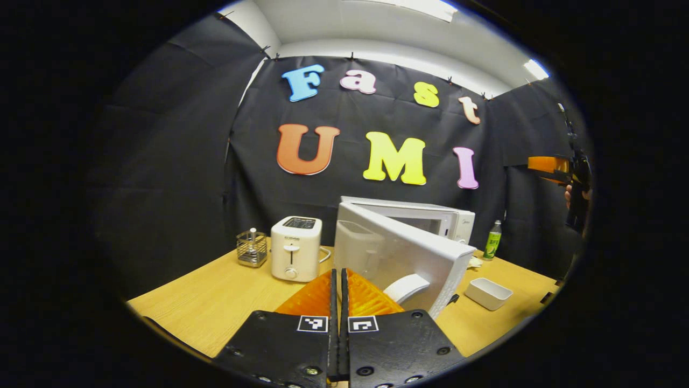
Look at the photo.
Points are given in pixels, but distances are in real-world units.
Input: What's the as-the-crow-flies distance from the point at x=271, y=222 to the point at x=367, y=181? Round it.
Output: 53 cm
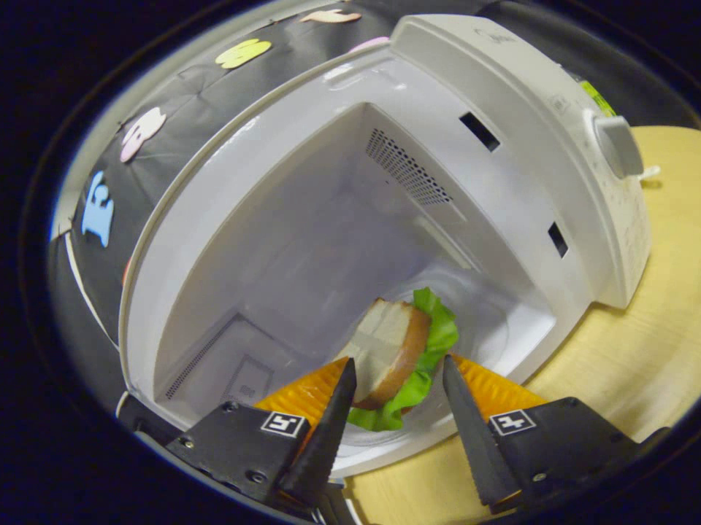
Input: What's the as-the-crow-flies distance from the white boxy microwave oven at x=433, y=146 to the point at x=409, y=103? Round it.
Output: 3 cm
